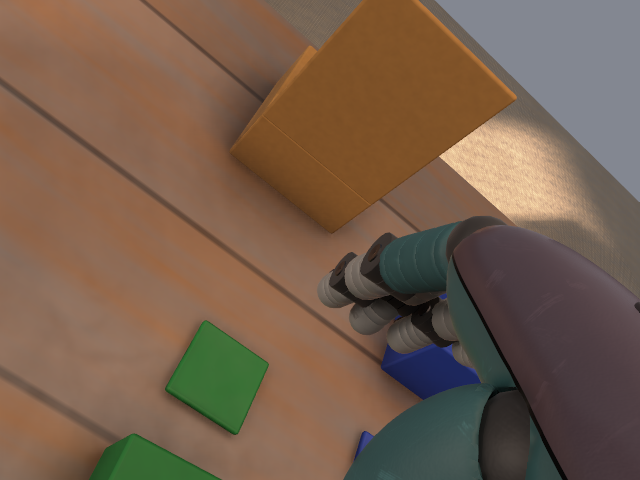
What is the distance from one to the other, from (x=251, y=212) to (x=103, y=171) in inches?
4.08

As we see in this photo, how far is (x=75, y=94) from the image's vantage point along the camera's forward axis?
15.04 inches

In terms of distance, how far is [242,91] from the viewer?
1.551ft

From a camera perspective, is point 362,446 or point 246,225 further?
point 246,225

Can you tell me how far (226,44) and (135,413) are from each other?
30.1 centimetres

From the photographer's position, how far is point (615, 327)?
9.5 cm

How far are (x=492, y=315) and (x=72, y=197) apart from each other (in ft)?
0.988

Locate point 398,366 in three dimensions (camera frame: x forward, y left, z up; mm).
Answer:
(422, -55, -89)

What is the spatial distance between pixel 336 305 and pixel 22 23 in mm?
301

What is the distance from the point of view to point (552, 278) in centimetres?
10.9

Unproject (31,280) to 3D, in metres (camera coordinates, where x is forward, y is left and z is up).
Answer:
(0.317, 0.152, -0.021)

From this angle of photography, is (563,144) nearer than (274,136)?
No

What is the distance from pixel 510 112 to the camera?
252.4 centimetres

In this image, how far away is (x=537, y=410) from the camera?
8.9cm

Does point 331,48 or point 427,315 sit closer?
point 427,315

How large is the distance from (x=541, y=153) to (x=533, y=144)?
52mm

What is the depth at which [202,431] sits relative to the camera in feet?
1.102

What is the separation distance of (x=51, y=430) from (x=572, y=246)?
2.331m

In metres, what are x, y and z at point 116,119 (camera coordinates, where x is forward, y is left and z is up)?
(0.392, 0.133, 0.079)

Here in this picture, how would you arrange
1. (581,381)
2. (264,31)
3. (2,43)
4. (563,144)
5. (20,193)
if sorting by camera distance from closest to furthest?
(581,381), (20,193), (2,43), (264,31), (563,144)

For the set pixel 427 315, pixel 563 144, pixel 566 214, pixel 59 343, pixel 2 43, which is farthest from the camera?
pixel 563 144

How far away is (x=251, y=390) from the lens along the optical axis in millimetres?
358

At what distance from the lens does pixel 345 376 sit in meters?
0.411
